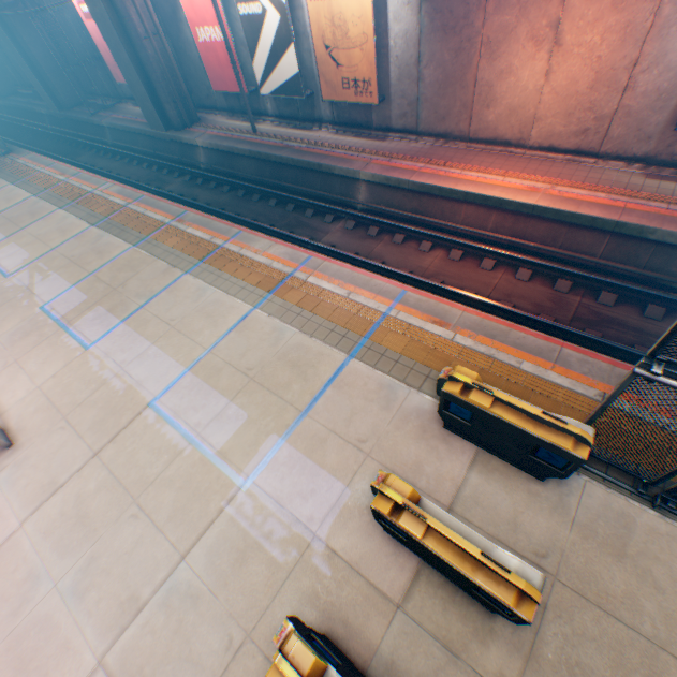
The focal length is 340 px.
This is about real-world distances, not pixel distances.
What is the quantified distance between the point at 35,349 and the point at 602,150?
16967 millimetres

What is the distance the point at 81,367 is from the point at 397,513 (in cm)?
835

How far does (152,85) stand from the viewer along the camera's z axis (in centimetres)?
1697

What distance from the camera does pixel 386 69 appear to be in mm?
12202

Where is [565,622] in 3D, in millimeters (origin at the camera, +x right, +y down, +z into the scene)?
(2858, 3572, 4329)

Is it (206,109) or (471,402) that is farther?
(206,109)

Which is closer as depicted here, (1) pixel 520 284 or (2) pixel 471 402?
(2) pixel 471 402

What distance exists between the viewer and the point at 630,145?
9746 mm

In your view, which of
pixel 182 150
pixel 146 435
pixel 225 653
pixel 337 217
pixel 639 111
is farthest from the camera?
pixel 182 150

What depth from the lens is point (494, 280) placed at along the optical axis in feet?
32.3

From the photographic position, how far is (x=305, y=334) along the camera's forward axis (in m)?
8.02

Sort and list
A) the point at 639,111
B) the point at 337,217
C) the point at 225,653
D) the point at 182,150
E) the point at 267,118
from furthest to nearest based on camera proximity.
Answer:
the point at 182,150, the point at 267,118, the point at 337,217, the point at 639,111, the point at 225,653

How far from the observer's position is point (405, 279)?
10.2 metres

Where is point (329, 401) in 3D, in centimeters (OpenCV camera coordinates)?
(-17, 125, 679)

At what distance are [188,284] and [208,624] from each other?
7.89m

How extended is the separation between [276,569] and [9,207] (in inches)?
772

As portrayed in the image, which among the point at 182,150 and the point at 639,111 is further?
the point at 182,150

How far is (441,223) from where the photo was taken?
11475 millimetres

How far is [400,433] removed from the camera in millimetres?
6166

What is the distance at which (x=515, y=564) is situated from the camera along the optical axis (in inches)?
149

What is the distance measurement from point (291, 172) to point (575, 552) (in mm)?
15115

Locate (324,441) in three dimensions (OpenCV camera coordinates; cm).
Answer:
(-26, 188, 630)

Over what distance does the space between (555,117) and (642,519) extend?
10.9m
